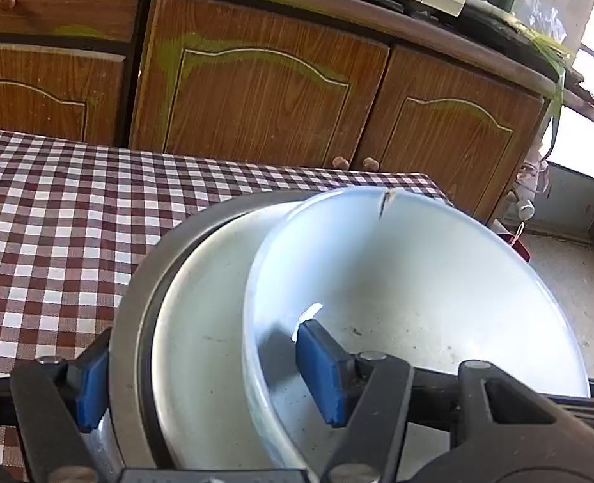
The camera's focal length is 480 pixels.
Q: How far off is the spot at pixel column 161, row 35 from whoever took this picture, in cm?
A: 60.6 cm
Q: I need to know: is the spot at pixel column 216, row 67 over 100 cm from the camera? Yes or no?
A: No
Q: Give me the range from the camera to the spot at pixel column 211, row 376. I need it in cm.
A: 10.2 cm
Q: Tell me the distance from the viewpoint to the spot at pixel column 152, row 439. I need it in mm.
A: 93 mm
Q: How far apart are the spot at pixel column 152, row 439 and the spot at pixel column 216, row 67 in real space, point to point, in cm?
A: 63.8 cm
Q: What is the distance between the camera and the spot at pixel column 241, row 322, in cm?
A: 11.2 cm
